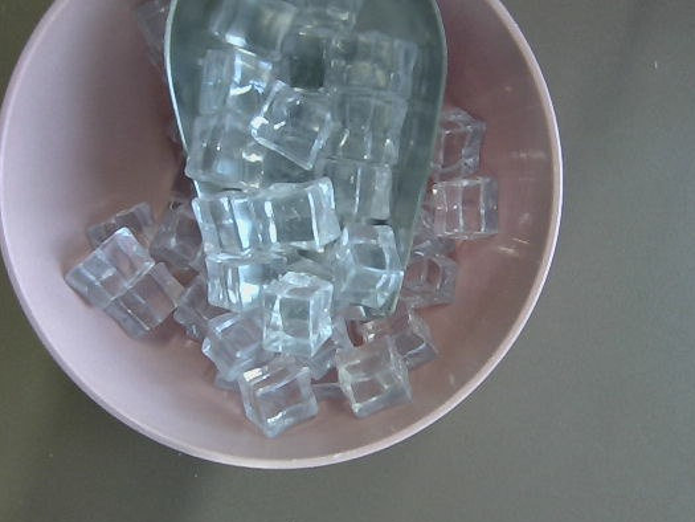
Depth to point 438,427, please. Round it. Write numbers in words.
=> twelve inches
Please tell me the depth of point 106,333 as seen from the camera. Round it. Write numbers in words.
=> ten inches
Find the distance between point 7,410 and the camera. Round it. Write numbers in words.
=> twelve inches
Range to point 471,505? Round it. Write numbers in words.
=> thirteen inches
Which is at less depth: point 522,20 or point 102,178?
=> point 102,178
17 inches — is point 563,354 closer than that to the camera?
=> yep
